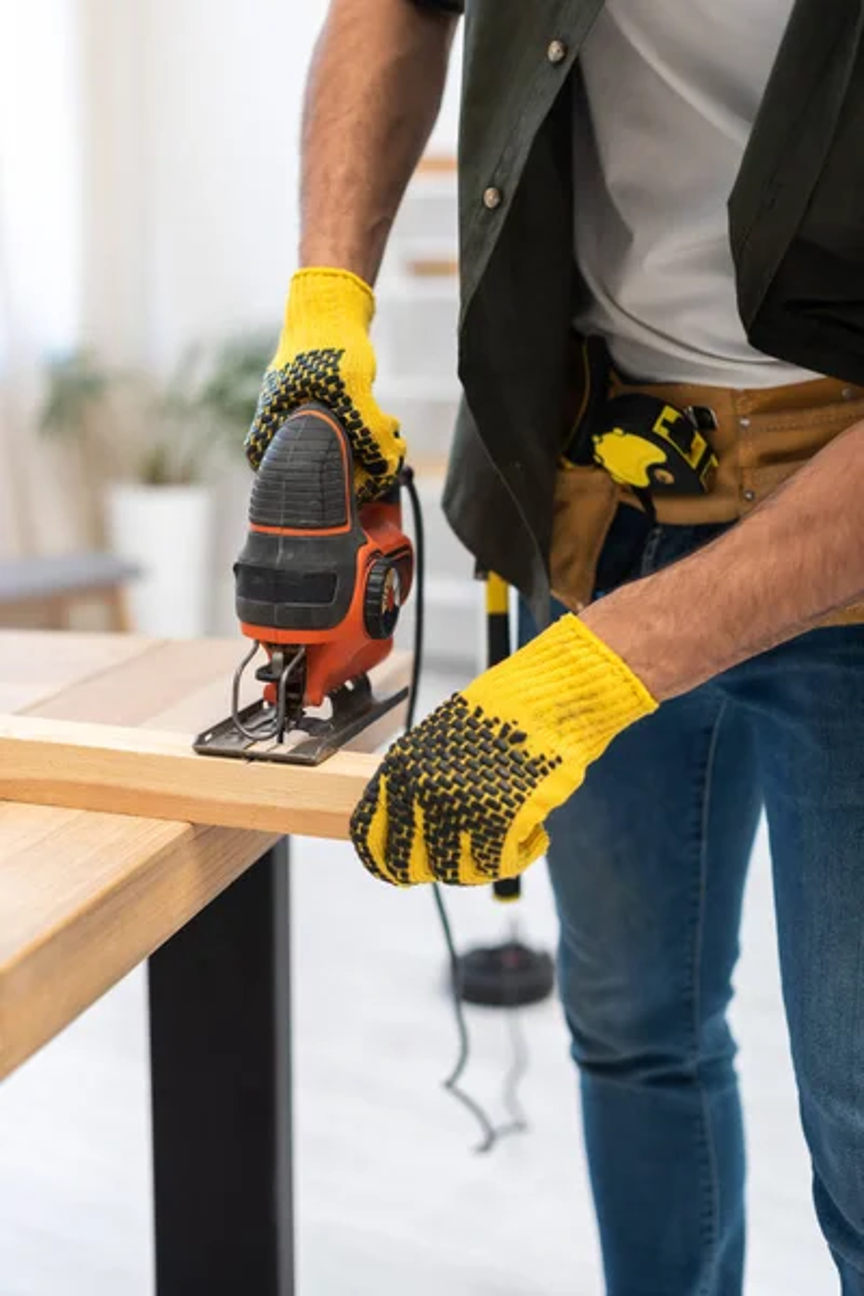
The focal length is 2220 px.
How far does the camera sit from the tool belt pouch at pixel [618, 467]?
4.6 feet

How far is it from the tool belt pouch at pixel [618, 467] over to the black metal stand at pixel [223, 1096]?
1.6 feet

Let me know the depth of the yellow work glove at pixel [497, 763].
3.9 feet

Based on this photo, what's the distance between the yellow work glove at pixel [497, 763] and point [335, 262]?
1.3 feet

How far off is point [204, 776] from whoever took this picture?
4.1 feet

